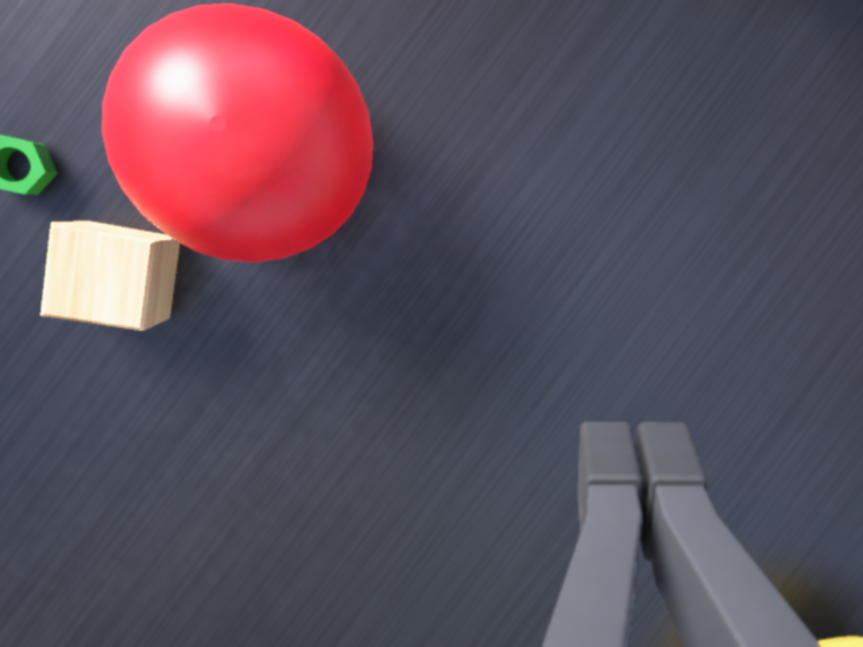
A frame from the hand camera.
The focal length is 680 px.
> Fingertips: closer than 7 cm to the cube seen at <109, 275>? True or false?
False.
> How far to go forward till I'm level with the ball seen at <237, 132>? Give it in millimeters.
37
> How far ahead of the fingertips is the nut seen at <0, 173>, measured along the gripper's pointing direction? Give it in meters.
0.071
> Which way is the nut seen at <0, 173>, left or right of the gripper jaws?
left
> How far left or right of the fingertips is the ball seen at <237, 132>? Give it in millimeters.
75 to the left
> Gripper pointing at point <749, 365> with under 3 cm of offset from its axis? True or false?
False.
